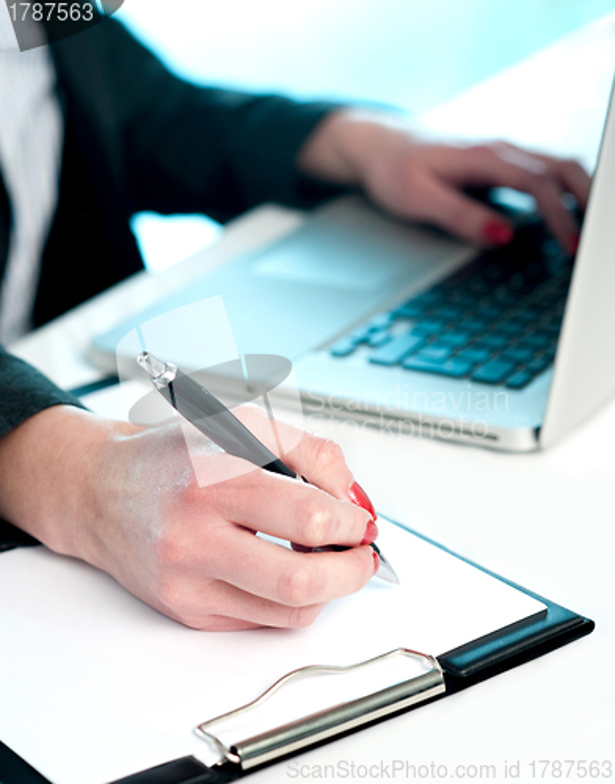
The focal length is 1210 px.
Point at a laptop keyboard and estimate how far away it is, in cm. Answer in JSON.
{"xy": [479, 319], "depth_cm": 79.1}
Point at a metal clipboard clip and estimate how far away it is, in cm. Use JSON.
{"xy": [323, 717], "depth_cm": 51.5}
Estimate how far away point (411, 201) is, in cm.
97.0
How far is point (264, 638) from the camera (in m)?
0.560
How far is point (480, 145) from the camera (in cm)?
94.8
